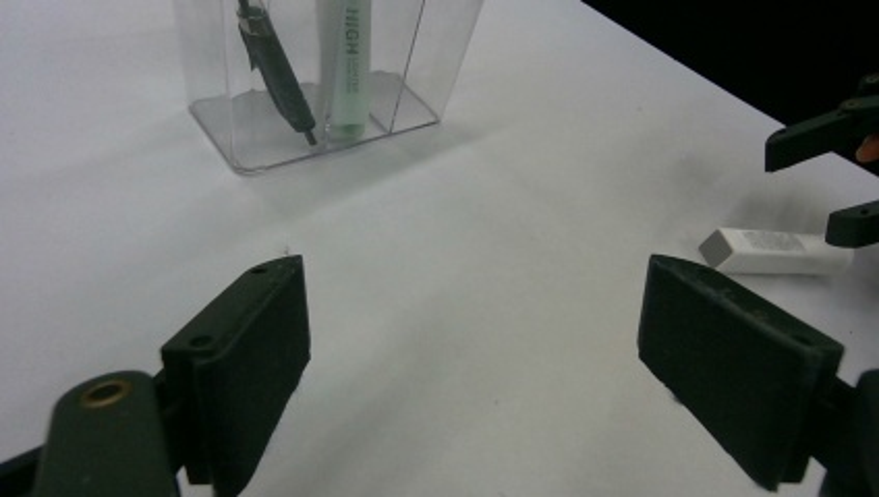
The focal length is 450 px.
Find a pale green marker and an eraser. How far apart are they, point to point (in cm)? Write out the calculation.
Pale green marker: pixel (345, 71), depth ≈ 19.2 cm
Eraser: pixel (778, 249), depth ≈ 24.3 cm
Difference across the image ≈ 23.9 cm
Depth difference = 24.3 − 19.2 = 5.1 cm
Straight-line distance = √(difference across the image² + depth difference²) = √(23.9² + 5.1²) = 24.4 cm
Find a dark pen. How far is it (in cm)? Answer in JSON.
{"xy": [276, 77], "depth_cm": 17.3}
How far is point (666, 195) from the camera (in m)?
0.292
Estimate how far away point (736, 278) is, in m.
0.253
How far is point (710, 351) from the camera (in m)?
0.078
